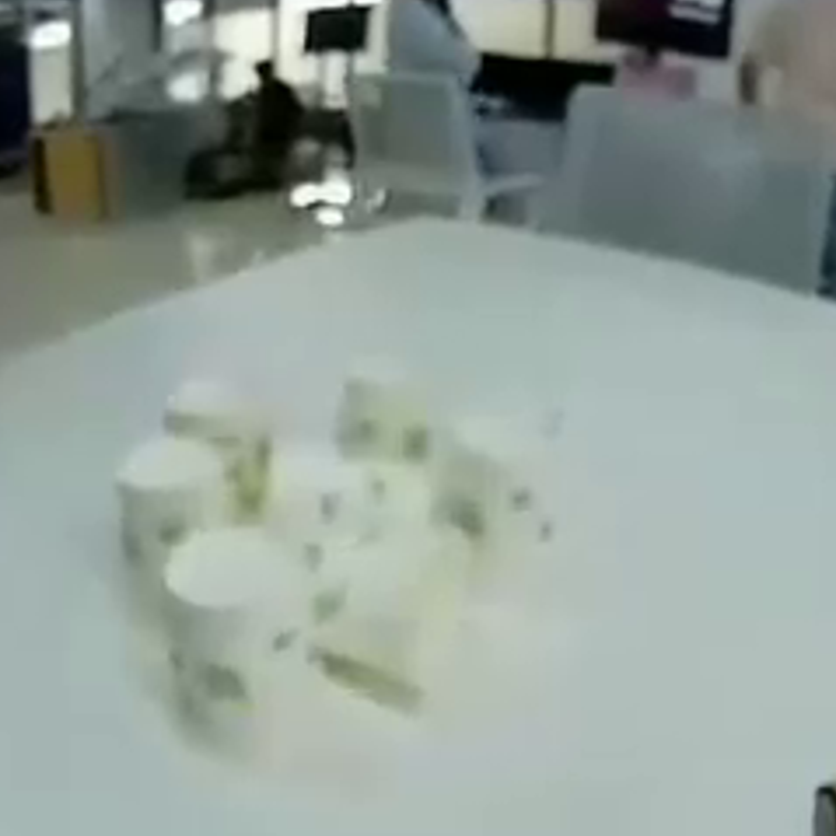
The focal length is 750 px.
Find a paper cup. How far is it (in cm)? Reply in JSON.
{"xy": [239, 610], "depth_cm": 25.9}
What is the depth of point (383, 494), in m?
0.376
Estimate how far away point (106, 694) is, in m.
0.318
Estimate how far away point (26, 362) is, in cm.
67.6
